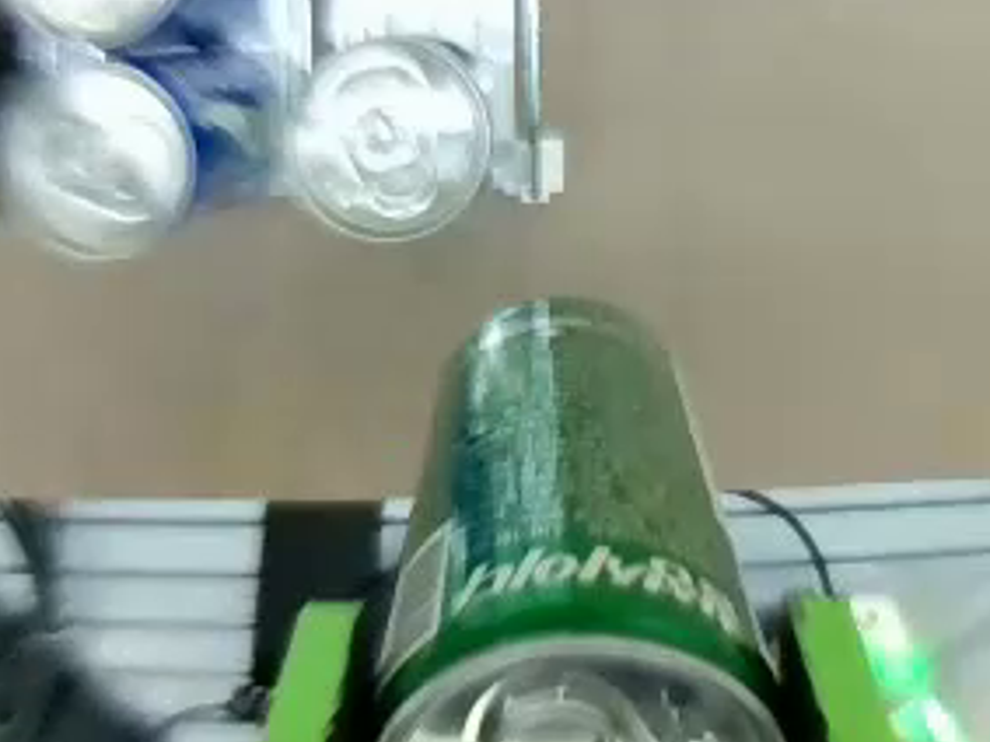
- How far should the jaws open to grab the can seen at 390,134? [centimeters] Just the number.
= 5.1
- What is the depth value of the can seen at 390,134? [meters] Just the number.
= 0.309
